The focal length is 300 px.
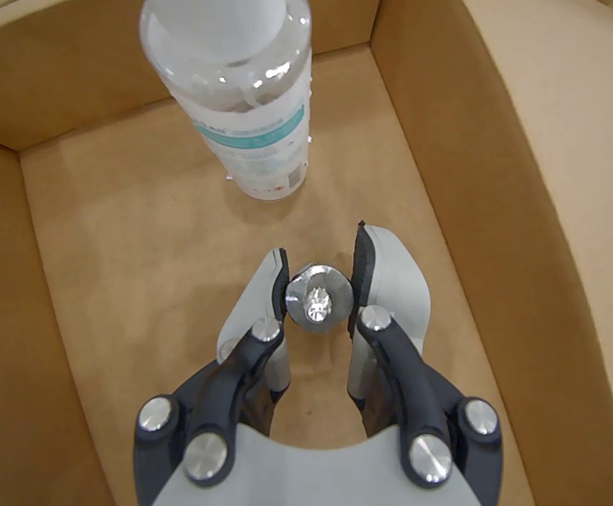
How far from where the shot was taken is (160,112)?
0.553 feet

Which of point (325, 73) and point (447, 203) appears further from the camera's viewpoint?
point (325, 73)

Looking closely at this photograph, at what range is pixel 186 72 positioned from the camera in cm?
6.8

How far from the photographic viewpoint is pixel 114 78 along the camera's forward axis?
14.3 centimetres

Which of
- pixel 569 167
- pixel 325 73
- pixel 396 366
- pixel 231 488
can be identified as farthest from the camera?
pixel 325 73

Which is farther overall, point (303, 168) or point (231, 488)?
point (303, 168)

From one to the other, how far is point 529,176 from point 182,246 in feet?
0.53

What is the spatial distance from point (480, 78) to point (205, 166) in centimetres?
13.7

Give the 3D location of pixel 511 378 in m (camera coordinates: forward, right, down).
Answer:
(0.141, 0.104, 0.065)

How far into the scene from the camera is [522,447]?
5.75 inches

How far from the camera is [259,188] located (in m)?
0.14

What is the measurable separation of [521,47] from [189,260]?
17.9 centimetres

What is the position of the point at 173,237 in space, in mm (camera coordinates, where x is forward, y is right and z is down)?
(163, -70, -8)

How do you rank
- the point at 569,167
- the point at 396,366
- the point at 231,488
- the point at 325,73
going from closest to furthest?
the point at 231,488
the point at 396,366
the point at 569,167
the point at 325,73

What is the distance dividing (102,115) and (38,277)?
0.09m

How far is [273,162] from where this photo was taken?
111 millimetres

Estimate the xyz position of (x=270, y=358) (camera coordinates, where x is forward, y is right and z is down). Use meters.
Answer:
(0.087, -0.011, 0.030)

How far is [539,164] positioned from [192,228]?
0.16 metres

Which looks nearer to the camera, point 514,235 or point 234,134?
point 234,134

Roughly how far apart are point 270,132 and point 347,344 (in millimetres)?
113

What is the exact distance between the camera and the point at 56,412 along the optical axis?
0.14 metres

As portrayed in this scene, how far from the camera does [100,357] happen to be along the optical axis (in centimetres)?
15.9

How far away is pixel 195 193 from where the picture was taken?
16.5 centimetres
